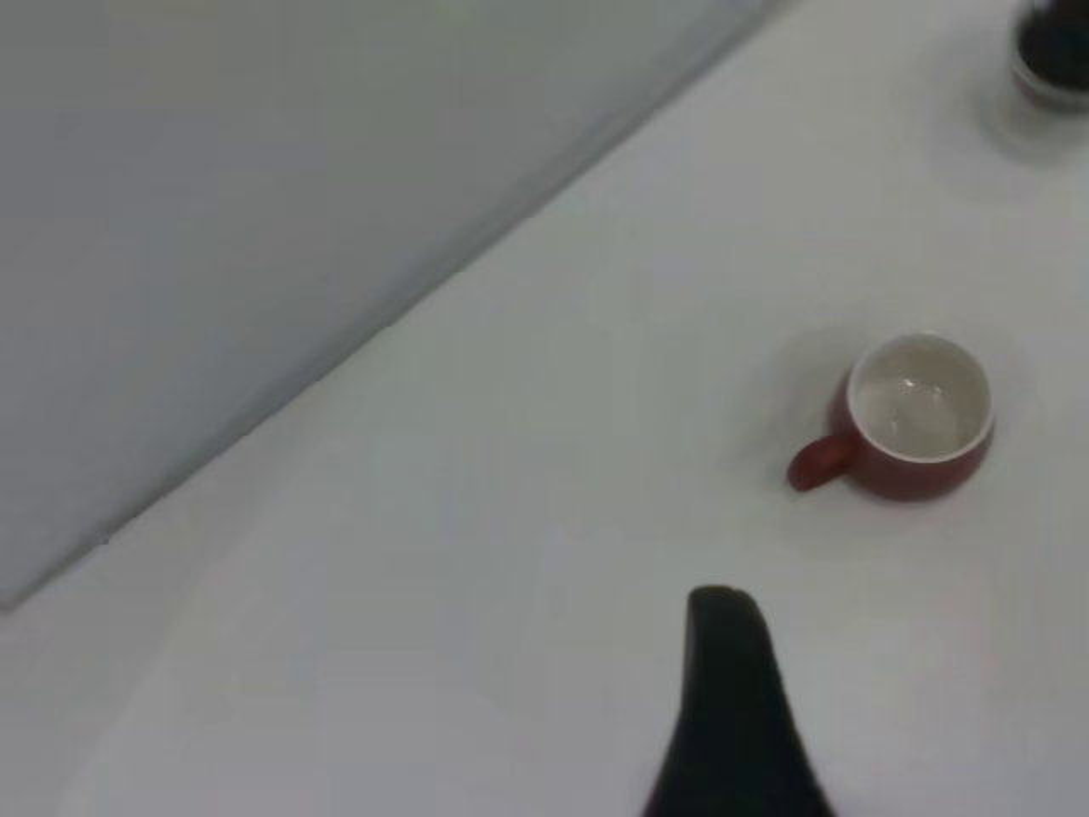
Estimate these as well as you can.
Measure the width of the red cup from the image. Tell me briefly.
Somewhere near 0.088 m.
